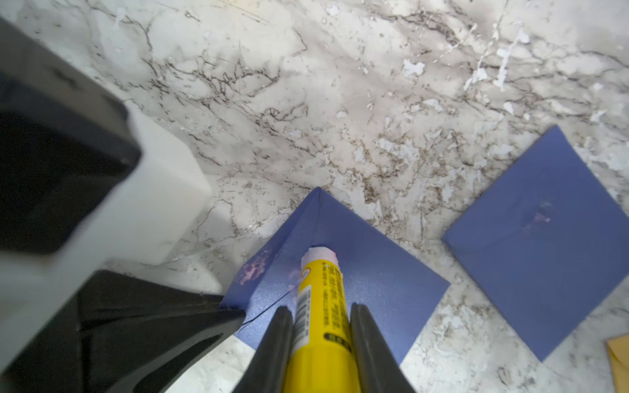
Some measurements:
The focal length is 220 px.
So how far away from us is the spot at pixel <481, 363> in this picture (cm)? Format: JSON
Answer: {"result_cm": 15}
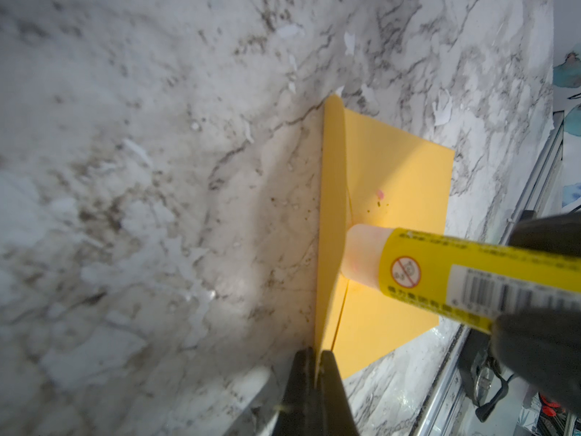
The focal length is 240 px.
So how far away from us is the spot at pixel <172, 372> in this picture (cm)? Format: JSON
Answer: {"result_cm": 7}
